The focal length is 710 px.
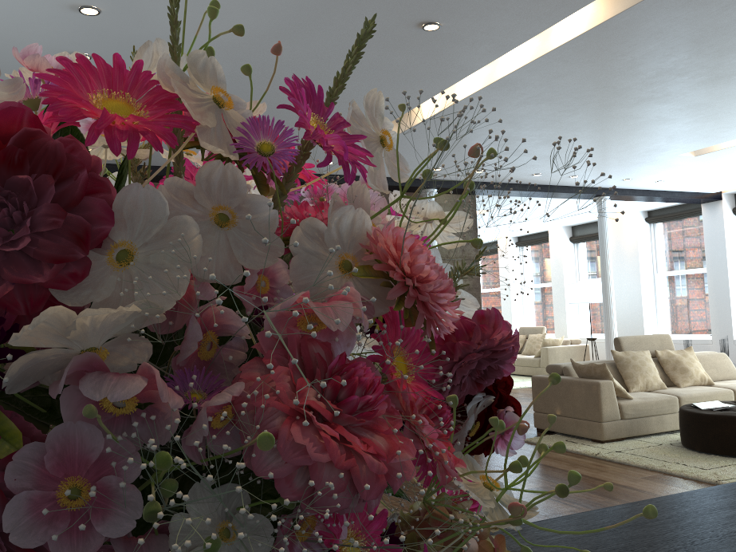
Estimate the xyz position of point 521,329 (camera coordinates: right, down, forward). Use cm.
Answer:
(320, 112, 1483)

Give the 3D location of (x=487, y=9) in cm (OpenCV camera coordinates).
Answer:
(68, -153, 403)

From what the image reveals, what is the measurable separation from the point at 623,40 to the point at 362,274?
4.78 metres

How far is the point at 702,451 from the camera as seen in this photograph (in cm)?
592

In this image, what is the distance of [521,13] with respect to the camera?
412cm

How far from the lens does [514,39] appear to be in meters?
4.50

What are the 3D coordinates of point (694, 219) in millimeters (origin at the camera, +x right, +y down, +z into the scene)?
(5626, -968, 12208)

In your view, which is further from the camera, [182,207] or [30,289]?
[182,207]

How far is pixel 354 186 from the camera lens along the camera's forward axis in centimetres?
45

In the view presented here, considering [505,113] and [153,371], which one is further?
[505,113]

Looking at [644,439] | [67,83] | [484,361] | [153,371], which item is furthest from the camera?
[644,439]

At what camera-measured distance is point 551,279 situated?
51.3 feet

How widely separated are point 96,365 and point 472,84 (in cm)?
559

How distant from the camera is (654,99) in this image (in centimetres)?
596

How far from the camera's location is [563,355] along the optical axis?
516 inches

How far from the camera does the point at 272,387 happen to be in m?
0.31

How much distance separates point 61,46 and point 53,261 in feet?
14.9

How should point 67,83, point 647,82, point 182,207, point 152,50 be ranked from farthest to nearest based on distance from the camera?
point 647,82 > point 152,50 > point 182,207 > point 67,83

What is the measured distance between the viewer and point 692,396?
704 cm

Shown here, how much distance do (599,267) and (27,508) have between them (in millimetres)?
14818

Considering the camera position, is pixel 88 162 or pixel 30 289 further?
pixel 88 162

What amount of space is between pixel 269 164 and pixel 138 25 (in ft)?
13.5

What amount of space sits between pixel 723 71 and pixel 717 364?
155 inches
